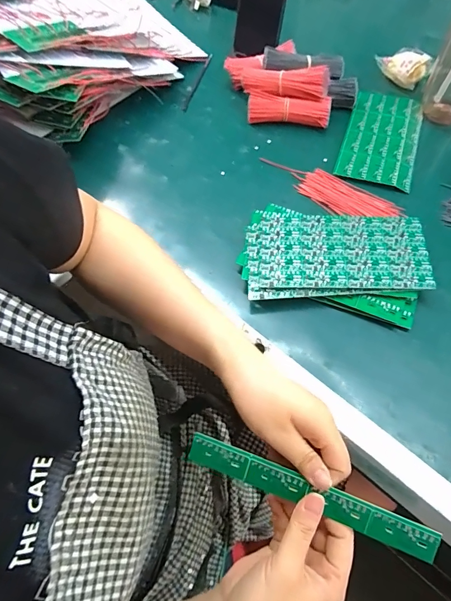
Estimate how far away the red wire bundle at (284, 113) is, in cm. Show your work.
Endpoints: (247, 109), (330, 112)
Actual size ≈ 12.2 cm
Size in the image = √((330 - 247)² + (112 - 109)²) = 83 px
Focal length ≈ 380 px
Distance from the camera = focal length · actual size / size in the image = 380 · 12.2 / 83 = 55.9 cm
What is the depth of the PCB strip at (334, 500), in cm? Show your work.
Endpoints: (191, 444), (437, 549)
Actual size ≈ 20.1 cm
Size in the image = √((437 - 191)² + (549 - 444)²) = 267 px
Distance from the camera = focal length · actual size / size in the image = 380 · 20.1 / 267 = 28.6 cm
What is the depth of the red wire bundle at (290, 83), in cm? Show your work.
Endpoints: (241, 82), (329, 82)
Actual size ≈ 12.7 cm
Size in the image = 329 - 241 = 88 px
Distance from the camera = focal length · actual size / size in the image = 380 · 12.7 / 88 = 54.8 cm
